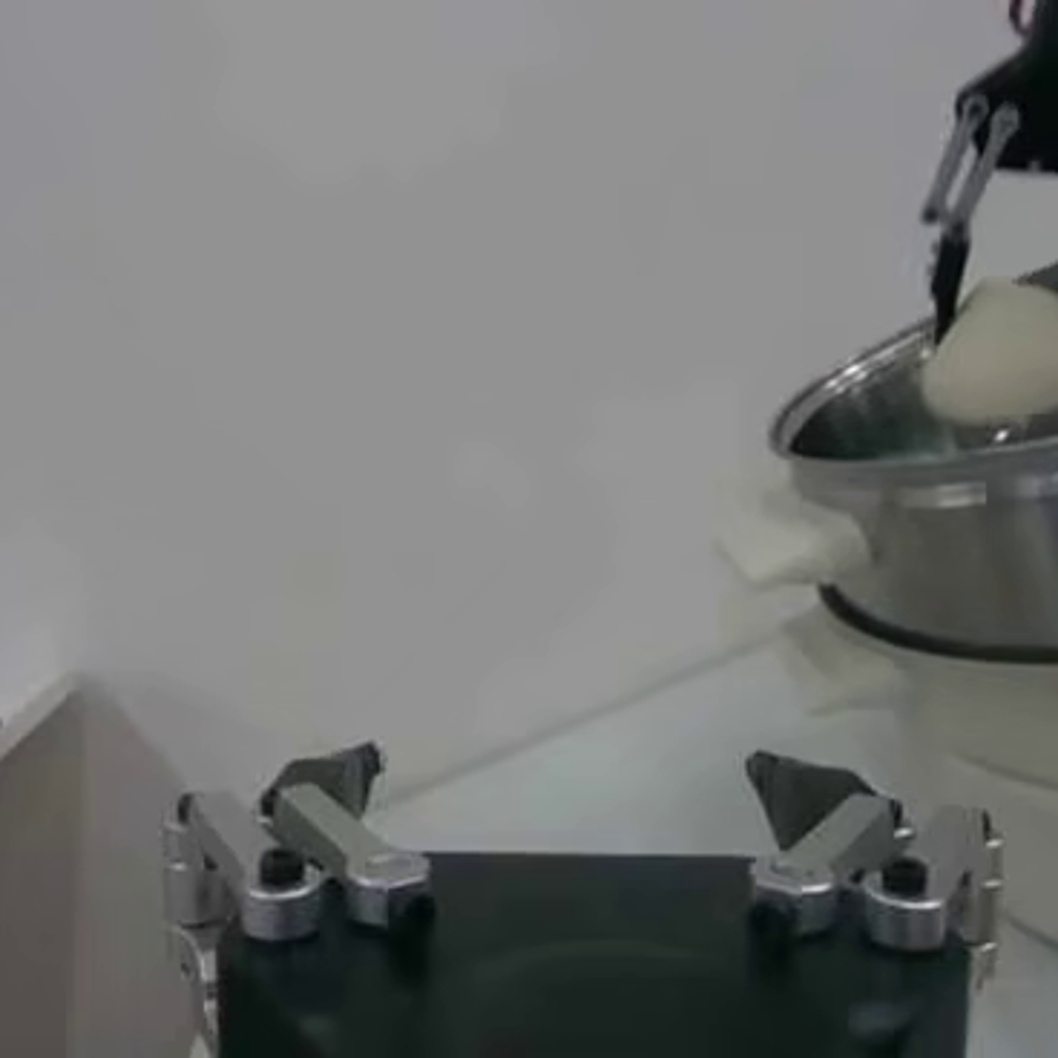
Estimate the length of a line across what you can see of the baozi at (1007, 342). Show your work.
Real size ≈ 6.2 cm
Edges: (1007, 280), (1007, 424)
Size in the image = 424 − 280 = 144 px
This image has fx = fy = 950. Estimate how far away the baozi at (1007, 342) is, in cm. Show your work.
Distance = focal length × real size ÷ size in the image = 950 × 6.2 ÷ 144 = 40.9 cm
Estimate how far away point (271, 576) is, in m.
0.713
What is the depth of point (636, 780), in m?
0.632
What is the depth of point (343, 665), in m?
0.731
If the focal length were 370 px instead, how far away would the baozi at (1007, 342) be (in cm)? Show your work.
Distance = focal length × real size ÷ size in the image = 370 × 6.2 ÷ 144 = 15.9 cm
